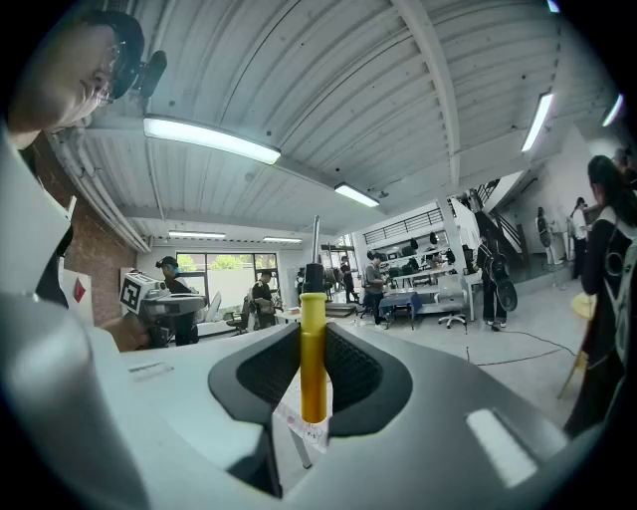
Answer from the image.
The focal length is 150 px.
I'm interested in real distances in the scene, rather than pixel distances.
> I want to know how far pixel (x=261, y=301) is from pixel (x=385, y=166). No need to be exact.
Approx. 3.1 m.
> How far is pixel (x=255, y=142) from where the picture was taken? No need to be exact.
Approx. 1.1 m.
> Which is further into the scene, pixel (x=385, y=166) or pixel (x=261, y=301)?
Pixel (x=261, y=301).
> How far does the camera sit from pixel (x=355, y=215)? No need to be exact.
Approx. 4.1 m.
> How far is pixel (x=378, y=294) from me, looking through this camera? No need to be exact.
Approx. 3.0 m.
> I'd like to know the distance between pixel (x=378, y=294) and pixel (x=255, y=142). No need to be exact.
Approx. 3.2 m.
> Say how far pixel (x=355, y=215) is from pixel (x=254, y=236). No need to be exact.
Approx. 3.2 m.
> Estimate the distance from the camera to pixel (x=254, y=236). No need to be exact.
Approx. 4.6 m.
